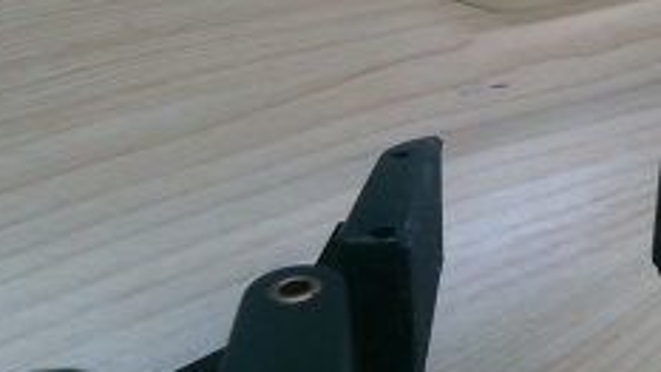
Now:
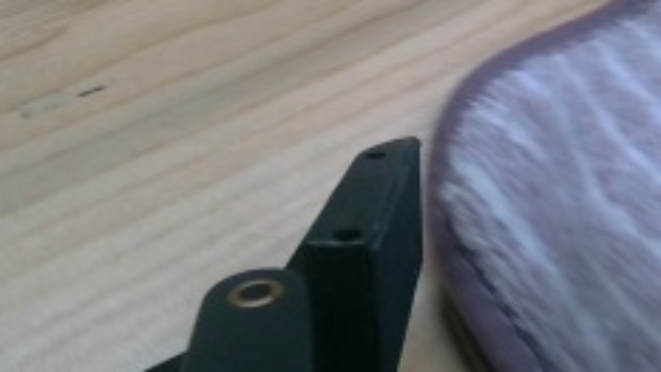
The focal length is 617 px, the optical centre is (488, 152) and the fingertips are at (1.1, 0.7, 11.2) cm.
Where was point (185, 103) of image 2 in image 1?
[559, 107]
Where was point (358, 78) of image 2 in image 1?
out of view
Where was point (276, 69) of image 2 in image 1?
[612, 97]
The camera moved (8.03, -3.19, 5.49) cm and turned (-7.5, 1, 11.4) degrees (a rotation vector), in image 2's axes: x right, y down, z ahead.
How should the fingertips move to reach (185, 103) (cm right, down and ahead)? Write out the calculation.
Match in image 1: (559, 107)
Lens distortion: small
With the camera's turn undone = (559, 107) rotated by (7.5, -1, -11.4) degrees = (531, 13)
Disparity in x = 531 - 185 = 346 px
Pixels from centre = 531 - 488 = 43 px
Depth = (focal length × move right - pixels from centre × move ahead) / disparity = (617 × 8.03 - 43 × 5.49) / 346 = (4954.51 - 236.07) / 346 = 4718.44 / 346 = 13.6 cm
Right of the camera = (x - centre x) × depth / focal length = (185 - 488) × 13.6 / 617 = -6.7 cm
Down from the camera = (y - centre y) × depth / focal length = (103 - 152) × 13.6 / 617 = -1.1 cm
From the fingertips = (right, down, depth) - fingertips = (-6.7, -1.1, 13.6) - (1.1, 0.7, 11.2) = (-7.8, -1.8, 2.4) cm
Would the fingertips close on that exact spot? no
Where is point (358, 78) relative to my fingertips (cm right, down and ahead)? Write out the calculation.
Match in image 1: out of view, so can't triangulate
Estimated depth ≈ 14.7 cm
Right of the camera = (x - centre x) × depth / focal length = (358 - 488) × 14.7 / 617 = -3.1 cm
Down from the camera = (y - centre y) × depth / focal length = (78 - 152) × 14.7 / 617 = -1.8 cm
From the fingertips = (right, down, depth) - fingertips = (-3.1, -1.8, 14.7) - (1.1, 0.7, 11.2) = (-4.2, -2.5, 3.5) cm
Would the fingertips close on that exact spot? no
